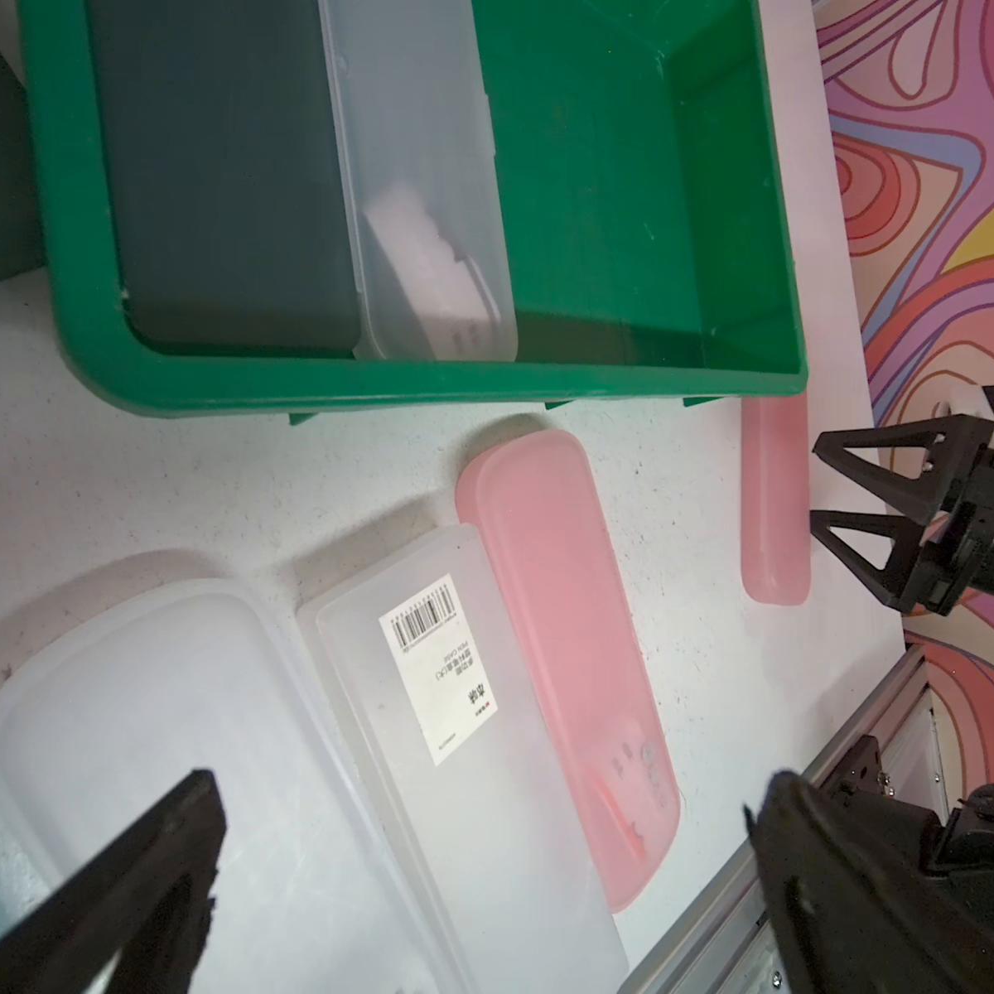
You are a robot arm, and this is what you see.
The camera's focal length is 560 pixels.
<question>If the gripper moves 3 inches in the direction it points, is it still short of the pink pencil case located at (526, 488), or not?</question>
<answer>yes</answer>
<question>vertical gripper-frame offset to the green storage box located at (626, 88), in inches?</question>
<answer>up by 5.5</answer>
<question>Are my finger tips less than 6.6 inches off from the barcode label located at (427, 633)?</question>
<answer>yes</answer>
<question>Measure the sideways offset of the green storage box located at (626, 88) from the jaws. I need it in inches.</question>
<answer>right by 3.4</answer>
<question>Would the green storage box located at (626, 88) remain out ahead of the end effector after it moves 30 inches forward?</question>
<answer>no</answer>
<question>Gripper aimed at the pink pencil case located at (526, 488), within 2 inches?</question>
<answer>yes</answer>
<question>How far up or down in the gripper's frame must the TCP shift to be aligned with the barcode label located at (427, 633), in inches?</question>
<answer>down by 1.8</answer>
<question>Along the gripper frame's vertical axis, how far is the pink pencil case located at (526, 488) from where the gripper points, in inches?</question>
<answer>down by 1.0</answer>
